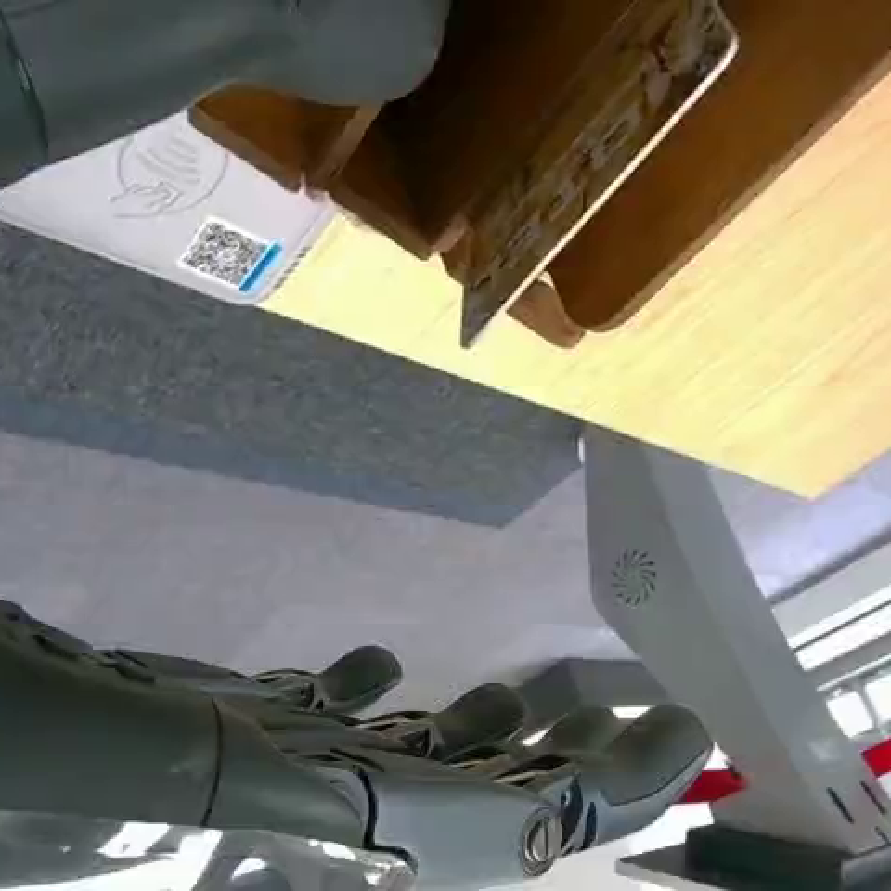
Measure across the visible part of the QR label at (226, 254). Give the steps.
True size ~ 2.3 cm
Opposite edges: (194, 241), (264, 270)
Size in the image = sqrt((264 - 194)**2 + (270 - 241)**2) = 76 px
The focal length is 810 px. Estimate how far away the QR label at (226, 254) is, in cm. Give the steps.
Distance from the camera = focal length * true size / size in the image = 810 * 2.3 / 76 = 24.5 cm
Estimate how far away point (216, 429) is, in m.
1.544
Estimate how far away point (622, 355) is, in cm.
39.8
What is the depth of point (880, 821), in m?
1.049
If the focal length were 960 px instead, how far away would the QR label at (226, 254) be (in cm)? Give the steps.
Distance from the camera = focal length * true size / size in the image = 960 * 2.3 / 76 = 29.1 cm
